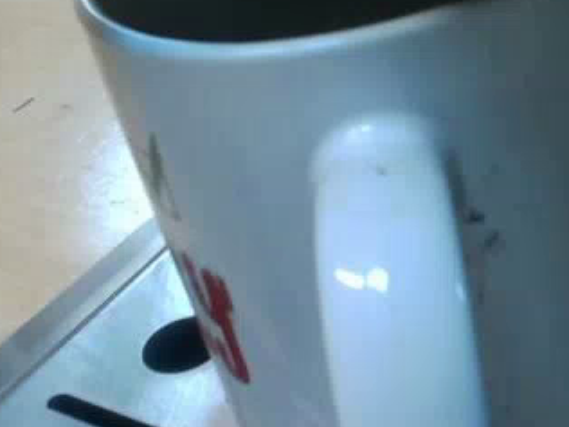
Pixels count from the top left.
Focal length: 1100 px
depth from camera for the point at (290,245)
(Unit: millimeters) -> 148 millimeters
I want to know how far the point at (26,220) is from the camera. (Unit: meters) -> 0.42 meters
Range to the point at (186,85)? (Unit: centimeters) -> 14 centimeters
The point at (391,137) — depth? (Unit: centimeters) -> 13 centimeters
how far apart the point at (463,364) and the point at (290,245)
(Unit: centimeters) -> 4 centimeters
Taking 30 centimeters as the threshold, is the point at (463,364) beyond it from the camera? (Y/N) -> N
